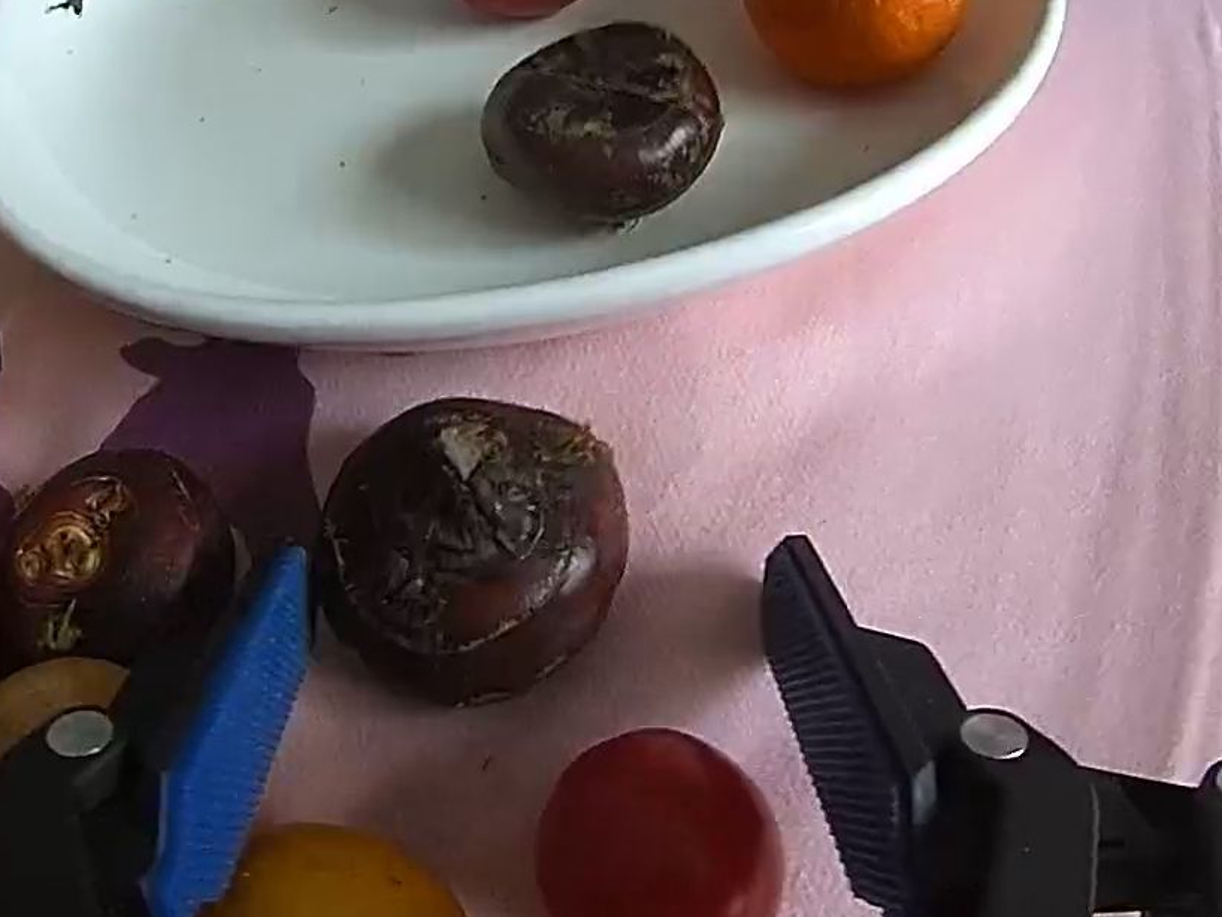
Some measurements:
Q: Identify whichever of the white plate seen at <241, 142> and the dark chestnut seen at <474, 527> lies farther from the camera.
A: The white plate is more distant.
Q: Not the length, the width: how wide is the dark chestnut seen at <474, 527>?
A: Maybe 40 millimetres.
